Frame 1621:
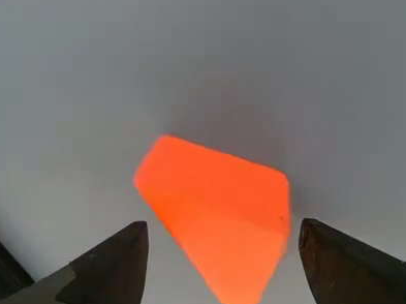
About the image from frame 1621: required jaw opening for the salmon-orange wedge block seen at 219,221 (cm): 4
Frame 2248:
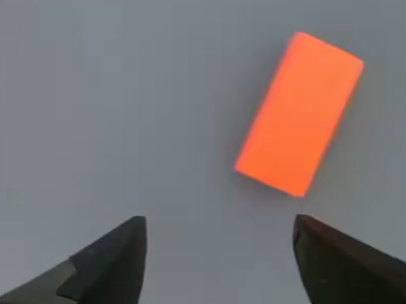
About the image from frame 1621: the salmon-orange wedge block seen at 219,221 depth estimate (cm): 9
